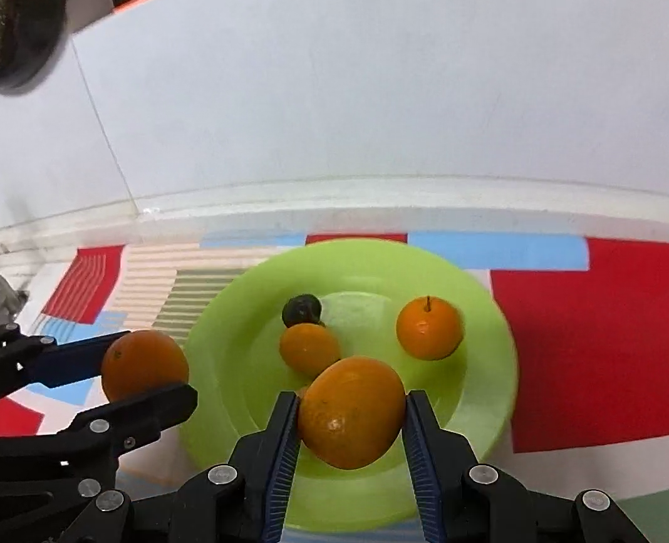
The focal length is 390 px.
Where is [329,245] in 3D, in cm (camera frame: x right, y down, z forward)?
(-0.4, -2.1, 30.8)

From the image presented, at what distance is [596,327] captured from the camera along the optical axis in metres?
0.23

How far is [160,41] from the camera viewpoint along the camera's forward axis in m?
0.24

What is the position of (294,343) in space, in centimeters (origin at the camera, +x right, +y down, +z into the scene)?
(-2.4, 4.3, 22.8)

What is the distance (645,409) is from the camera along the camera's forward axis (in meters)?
0.18

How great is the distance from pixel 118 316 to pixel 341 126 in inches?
10.07

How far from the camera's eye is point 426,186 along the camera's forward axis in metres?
0.30

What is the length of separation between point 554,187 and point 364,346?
0.657 ft

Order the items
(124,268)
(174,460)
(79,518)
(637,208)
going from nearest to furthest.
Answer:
(79,518) < (174,460) < (637,208) < (124,268)

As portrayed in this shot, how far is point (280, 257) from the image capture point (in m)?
0.30

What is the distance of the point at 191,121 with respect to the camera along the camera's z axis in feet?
0.94

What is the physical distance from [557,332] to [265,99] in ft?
0.89

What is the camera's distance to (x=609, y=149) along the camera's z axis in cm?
24.0

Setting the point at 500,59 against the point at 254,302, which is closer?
the point at 500,59

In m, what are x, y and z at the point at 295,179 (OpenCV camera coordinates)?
(-0.032, -0.077, 0.316)

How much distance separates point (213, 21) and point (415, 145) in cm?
17.9

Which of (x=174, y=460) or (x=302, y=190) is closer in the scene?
(x=174, y=460)

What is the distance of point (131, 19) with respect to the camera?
0.23 m

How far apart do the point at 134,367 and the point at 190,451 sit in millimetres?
87

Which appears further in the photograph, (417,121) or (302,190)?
(302,190)

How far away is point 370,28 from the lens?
22.2cm

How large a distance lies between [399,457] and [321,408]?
111 mm

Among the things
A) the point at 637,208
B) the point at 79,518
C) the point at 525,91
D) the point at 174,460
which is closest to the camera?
the point at 79,518
